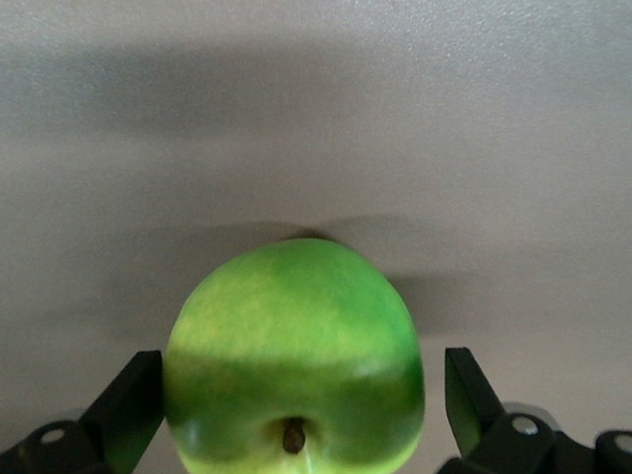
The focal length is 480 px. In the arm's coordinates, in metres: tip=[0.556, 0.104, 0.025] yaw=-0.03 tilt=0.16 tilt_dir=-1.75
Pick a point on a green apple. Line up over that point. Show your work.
Green apple: at (293, 374)
Spot straight below the gripper: (304, 358)
Error right in the image ≈ 0.001 m
Error up in the image ≈ 0.022 m (measured in the arm's xy plane; from this camera angle, the point appears below the landing spot)
Image right, in the arm's axes = (cos(yaw), sin(yaw)) = (cos(-0.03), sin(-0.03)) = (1.000, -0.030)
Image up, in the arm's axes = (-sin(yaw), cos(yaw)) = (0.030, 1.000)
Move = error right × image right + error up × image up = 0.001 × (1.000, -0.030) + 0.022 × (0.030, 1.000) = (0.002, 0.022) m
New position = tip + move = (0.556, 0.104) + (0.002, 0.022) = (0.558, 0.126) m
Length of the move = √(0.002² + 0.022²) = 0.022 m
Already lined up (within 0.02 m)? 0.022 ≥ 0.02, so no
